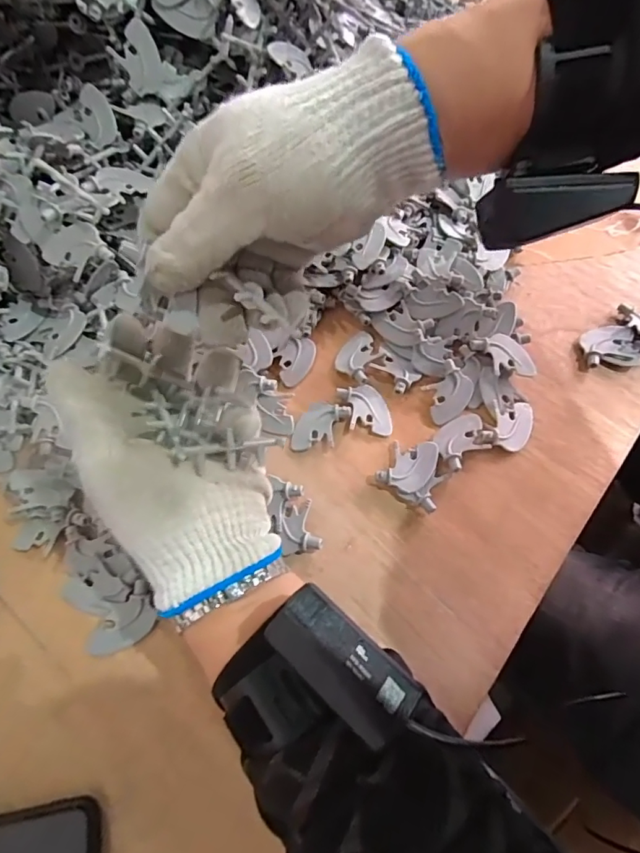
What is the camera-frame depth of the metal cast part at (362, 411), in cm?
35.6
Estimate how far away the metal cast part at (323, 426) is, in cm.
35.0
